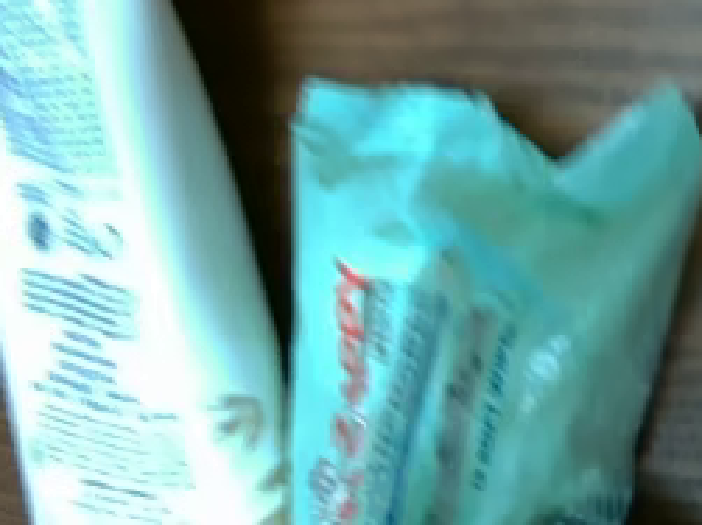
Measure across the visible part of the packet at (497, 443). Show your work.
Real span ~ 5.3 cm
Opposite edges: (295, 440), (631, 445)
Apparent span = sqrt((631 - 295)**2 + (445 - 440)**2) = 336 px
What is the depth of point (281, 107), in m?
0.168
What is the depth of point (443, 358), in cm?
12.5
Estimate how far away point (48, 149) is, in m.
0.151
